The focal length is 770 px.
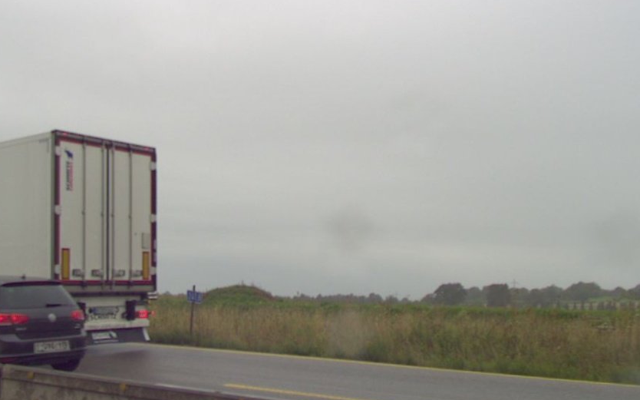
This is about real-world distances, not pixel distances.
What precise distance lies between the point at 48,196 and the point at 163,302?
2.97 m

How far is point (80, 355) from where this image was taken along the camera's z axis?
842 cm

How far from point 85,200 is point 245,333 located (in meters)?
7.72

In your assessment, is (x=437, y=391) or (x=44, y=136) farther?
(x=44, y=136)

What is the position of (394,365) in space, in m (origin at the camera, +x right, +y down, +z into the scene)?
(1.20, 2.64, 12.72)

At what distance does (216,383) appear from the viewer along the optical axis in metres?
10.3

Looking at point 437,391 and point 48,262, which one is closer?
point 437,391

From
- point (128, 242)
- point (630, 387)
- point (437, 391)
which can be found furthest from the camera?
point (128, 242)

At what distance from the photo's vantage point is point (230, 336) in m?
17.5

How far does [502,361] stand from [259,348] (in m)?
4.62

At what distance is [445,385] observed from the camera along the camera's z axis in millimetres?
10388

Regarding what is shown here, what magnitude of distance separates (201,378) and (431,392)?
3.14 meters

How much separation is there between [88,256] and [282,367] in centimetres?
375

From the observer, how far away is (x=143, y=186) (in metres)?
13.1

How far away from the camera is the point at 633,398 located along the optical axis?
9.50m

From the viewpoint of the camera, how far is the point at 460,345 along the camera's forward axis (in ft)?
51.9

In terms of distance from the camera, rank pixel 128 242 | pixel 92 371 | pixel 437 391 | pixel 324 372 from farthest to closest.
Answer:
1. pixel 128 242
2. pixel 324 372
3. pixel 437 391
4. pixel 92 371

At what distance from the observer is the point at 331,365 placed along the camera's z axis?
41.7ft

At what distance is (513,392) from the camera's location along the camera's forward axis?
32.2 feet

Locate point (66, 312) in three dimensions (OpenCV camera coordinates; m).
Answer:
(-3.01, 1.28, 8.73)

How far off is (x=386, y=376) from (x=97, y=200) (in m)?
5.50

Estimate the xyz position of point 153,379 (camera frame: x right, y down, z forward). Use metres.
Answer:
(-2.14, 2.24, 9.51)
